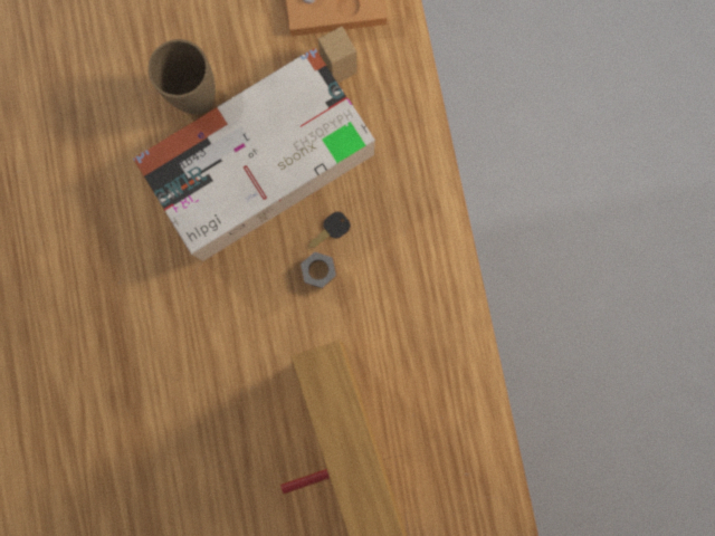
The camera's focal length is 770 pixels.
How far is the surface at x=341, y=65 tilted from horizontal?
89 degrees.
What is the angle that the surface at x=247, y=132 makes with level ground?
0 degrees.
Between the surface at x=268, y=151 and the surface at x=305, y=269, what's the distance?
122 mm.
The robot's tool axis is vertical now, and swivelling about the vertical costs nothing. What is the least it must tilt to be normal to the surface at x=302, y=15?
0 degrees.
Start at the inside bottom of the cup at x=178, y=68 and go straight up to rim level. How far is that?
77 mm.
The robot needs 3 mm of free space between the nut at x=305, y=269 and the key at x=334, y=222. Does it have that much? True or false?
True.
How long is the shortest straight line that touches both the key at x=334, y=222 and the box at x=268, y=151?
29 mm.
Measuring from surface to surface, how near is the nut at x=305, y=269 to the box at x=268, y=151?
55 mm.
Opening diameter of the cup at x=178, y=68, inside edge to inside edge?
52 mm.
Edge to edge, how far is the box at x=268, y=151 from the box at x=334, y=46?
5 mm.
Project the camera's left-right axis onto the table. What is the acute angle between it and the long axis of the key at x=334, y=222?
38 degrees.
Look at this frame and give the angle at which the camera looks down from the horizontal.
84 degrees.
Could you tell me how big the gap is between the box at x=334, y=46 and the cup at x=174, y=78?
107 mm.
